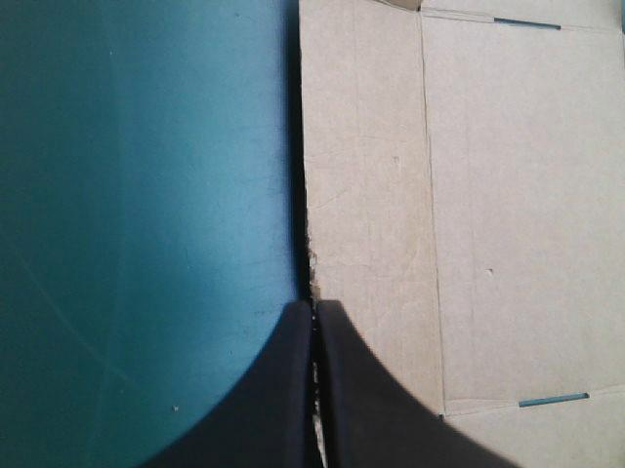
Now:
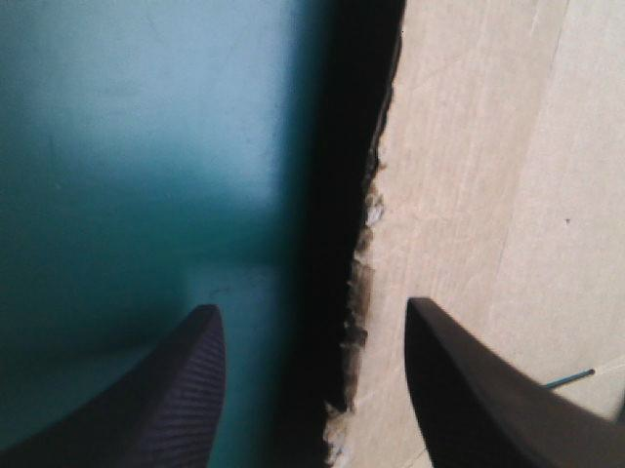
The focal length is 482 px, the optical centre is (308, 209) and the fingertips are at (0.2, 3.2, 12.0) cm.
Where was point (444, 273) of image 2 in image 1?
[373, 293]
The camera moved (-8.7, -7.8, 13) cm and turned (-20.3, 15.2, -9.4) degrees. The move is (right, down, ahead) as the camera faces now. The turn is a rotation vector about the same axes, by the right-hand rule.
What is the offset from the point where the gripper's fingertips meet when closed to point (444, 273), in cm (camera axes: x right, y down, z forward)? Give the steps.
Match in image 1: (373, 293)
Lens distortion: small
Without the rotation = (373, 293) rotated by (20.3, -15.2, 9.4) degrees = (243, 119)
Shift in x = 243 - 444 = -201 px
Pixels from centre = 243 - 308 = -65 px
Depth = (focal length * move right - pixels from centre * move ahead) / shift = (482 * (-8.7) - (-65) * 13) / (-201) = (-4193.4 - (-845)) / (-201) = -3348.4 / (-201) = 16.7 cm
Right of the camera = (x - centre x) * depth / focal length = (444 - 308) * 16.7 / 482 = 4.7 cm
Down from the camera = (y - centre y) * depth / focal length = (273 - 209) * 16.7 / 482 = 2.2 cm
Offset = (right, down, depth) - fingertips = (4.7, 2.2, 16.7) - (0.2, 3.2, 12.0) = (4.5, -1.0, 4.7) cm
Between the fingers? no
